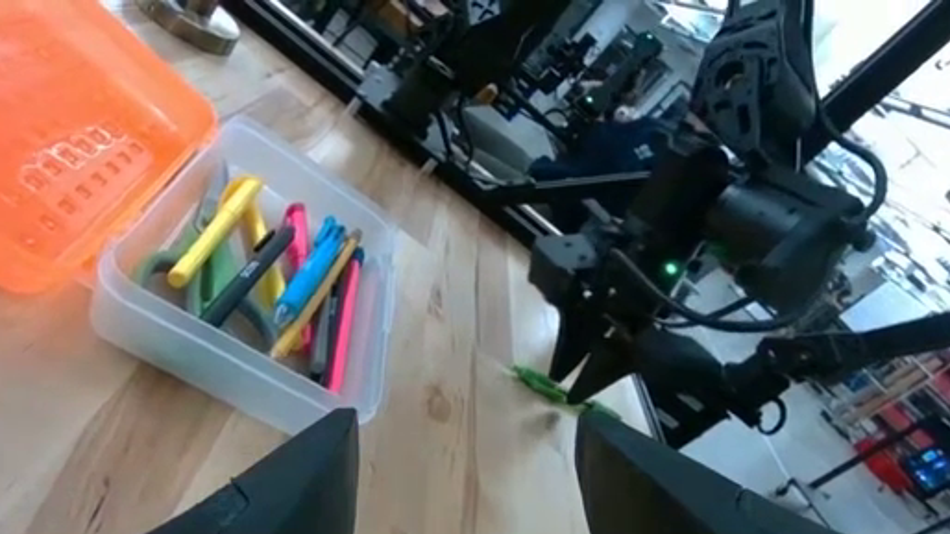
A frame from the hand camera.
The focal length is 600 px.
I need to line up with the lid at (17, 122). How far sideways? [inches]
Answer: left by 8.3
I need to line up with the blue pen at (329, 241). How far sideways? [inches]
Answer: left by 2.7
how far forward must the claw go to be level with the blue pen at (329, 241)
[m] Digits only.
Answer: 0.279
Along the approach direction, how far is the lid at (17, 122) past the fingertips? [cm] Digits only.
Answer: 21.3
